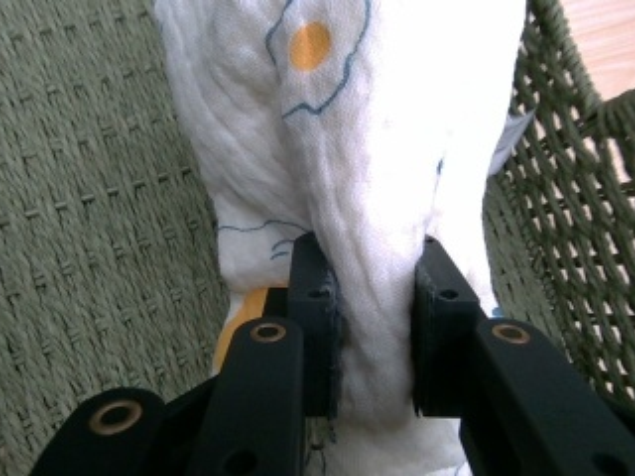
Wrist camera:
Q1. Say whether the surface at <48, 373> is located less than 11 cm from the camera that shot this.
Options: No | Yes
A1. No

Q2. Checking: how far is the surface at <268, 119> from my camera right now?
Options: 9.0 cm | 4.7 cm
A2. 9.0 cm

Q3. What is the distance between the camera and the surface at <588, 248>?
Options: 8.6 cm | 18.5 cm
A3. 18.5 cm

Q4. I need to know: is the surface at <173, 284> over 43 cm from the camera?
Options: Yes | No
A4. No

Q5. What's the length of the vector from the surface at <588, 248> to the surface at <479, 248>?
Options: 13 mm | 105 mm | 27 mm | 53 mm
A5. 105 mm

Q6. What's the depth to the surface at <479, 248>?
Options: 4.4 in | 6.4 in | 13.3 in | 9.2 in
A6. 4.4 in

